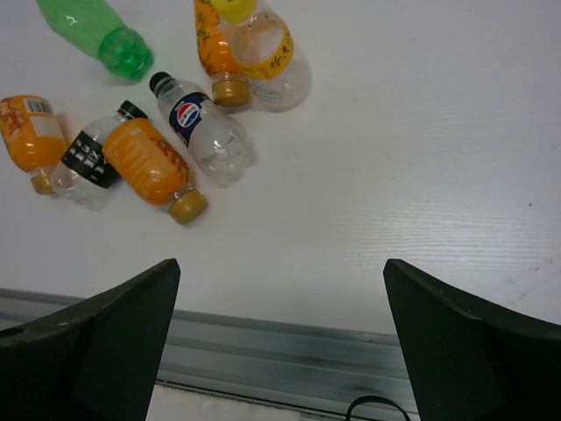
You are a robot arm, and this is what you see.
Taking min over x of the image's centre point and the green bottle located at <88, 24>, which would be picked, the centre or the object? the object
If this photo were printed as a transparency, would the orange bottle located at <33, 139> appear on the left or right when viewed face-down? right
